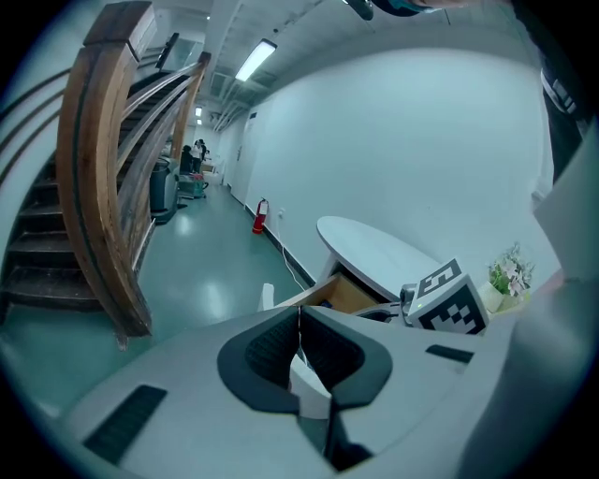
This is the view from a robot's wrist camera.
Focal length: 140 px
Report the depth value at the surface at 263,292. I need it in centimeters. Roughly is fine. Around 22 cm.
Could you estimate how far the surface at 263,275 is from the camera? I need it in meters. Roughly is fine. That's 1.27 m.
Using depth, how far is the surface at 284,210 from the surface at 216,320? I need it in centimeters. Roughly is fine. I'd say 127 cm.
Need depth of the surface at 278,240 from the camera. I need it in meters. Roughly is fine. 1.73 m.
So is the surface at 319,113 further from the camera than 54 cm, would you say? yep
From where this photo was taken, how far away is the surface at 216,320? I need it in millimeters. Looks like 749 mm.
